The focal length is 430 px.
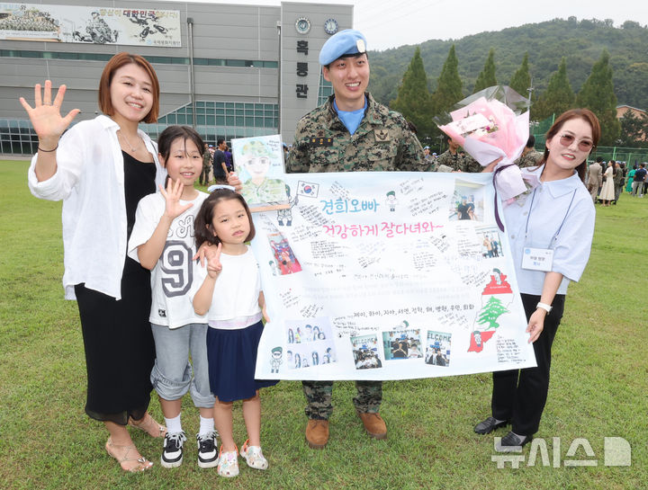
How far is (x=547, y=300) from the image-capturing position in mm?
2475

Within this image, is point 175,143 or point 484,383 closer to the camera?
point 175,143

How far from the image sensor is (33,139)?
43000 mm

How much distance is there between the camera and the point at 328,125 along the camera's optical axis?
284cm

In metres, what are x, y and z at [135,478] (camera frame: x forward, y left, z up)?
(2.55, 1.13, -1.40)

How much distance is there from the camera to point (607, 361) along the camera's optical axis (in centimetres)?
414

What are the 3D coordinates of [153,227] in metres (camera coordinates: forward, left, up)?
(2.30, 0.92, 0.09)

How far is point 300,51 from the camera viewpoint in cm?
4081

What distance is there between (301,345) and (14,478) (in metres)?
1.87

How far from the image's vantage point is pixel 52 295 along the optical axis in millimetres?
5469

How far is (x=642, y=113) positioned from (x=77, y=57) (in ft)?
226

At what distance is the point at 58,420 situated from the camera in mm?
3070

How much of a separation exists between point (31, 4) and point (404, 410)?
53852 mm

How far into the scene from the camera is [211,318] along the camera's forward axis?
8.01 ft

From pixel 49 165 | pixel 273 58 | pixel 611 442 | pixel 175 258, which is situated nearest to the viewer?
pixel 49 165

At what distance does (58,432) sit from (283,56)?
140 feet

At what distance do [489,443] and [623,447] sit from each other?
35.4 inches

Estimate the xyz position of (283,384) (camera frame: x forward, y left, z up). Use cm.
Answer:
(371, 35, -121)

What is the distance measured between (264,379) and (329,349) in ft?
1.40

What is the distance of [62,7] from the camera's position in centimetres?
4116

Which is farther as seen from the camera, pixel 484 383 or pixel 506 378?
pixel 484 383

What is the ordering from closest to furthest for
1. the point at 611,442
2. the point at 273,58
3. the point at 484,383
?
the point at 611,442
the point at 484,383
the point at 273,58

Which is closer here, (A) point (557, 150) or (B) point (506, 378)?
(A) point (557, 150)
